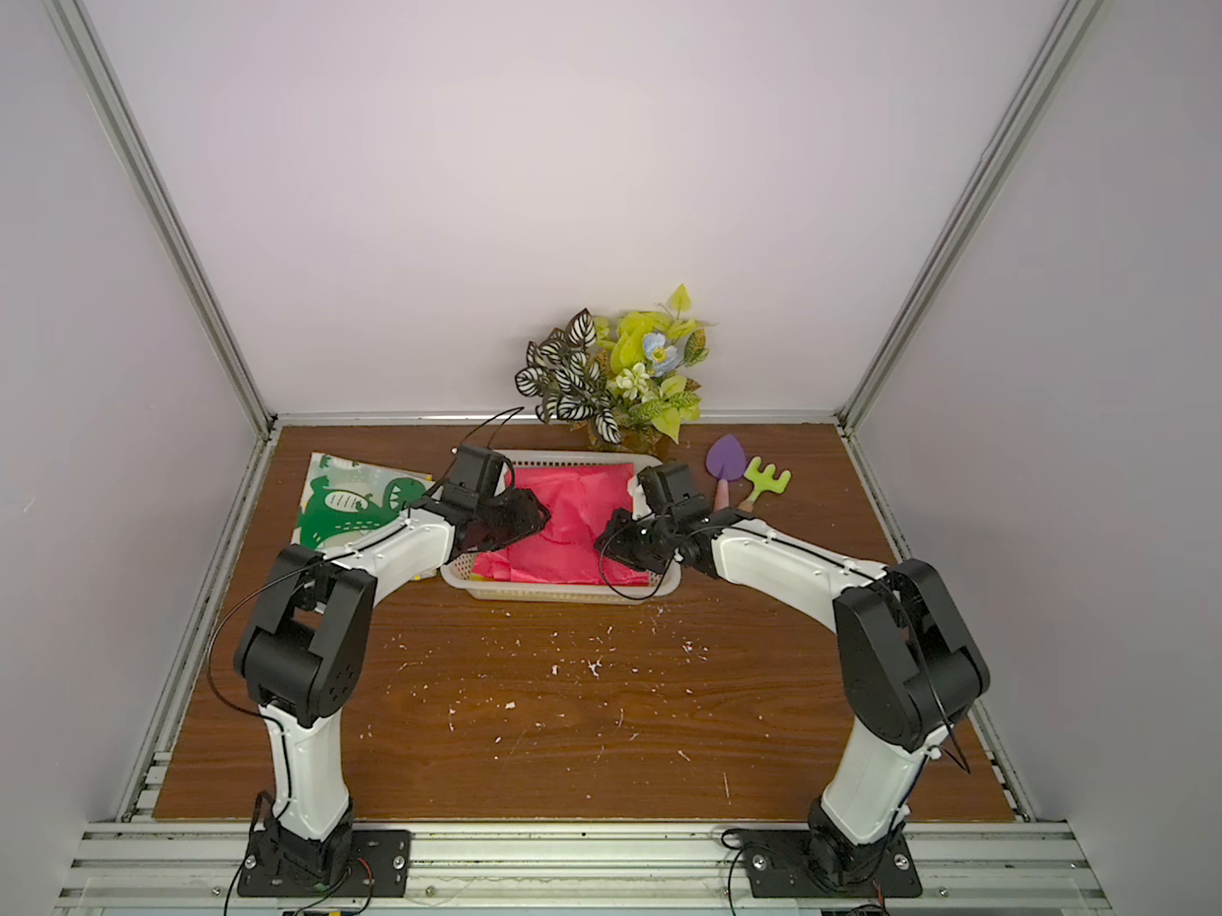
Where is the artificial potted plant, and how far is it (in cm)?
(628, 379), 96.0 cm
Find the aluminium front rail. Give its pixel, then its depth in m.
(695, 864), 0.761 m
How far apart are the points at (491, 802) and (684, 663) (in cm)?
33.6
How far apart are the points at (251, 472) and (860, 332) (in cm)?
116.7
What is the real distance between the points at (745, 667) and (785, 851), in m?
0.24
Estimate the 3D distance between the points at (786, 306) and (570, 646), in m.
0.67
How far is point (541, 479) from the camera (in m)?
1.01
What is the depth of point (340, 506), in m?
1.02
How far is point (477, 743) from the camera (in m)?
0.84
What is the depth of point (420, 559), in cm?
66.1
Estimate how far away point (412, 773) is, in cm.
82.7
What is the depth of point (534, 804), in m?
0.80
